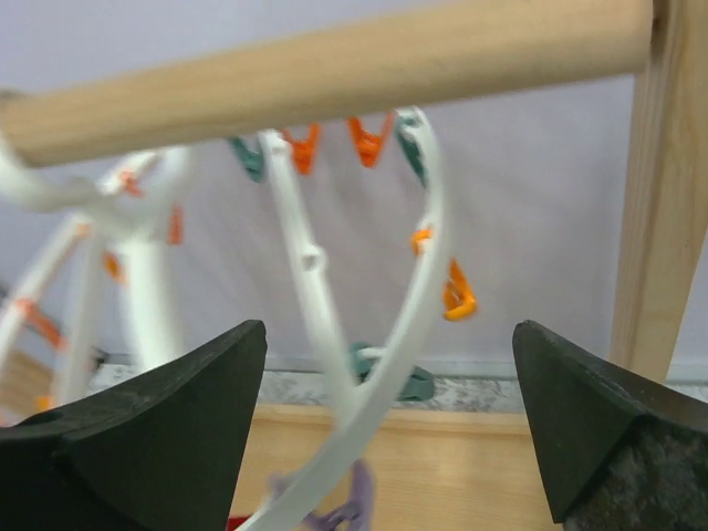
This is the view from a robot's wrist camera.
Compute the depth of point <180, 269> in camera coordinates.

around 0.679 metres

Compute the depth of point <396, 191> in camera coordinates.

around 0.485 metres

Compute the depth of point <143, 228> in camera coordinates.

around 0.262 metres

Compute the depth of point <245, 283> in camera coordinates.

around 0.671 metres

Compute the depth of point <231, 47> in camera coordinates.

around 0.414 metres

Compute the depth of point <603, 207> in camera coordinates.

around 0.438 metres

